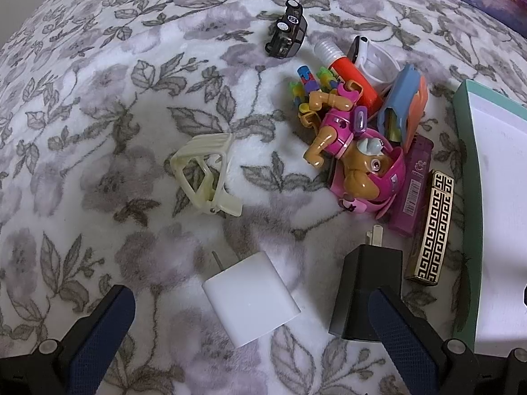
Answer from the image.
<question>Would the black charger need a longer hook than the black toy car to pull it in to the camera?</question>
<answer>No</answer>
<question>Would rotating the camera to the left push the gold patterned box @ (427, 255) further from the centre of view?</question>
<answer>Yes</answer>
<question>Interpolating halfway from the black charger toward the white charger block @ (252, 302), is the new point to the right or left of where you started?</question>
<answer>Left</answer>
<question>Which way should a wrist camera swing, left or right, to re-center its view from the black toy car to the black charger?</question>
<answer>Right</answer>
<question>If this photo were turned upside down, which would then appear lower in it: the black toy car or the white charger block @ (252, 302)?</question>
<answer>The black toy car</answer>
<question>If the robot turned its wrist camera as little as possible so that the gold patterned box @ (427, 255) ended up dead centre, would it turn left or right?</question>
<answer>Right</answer>
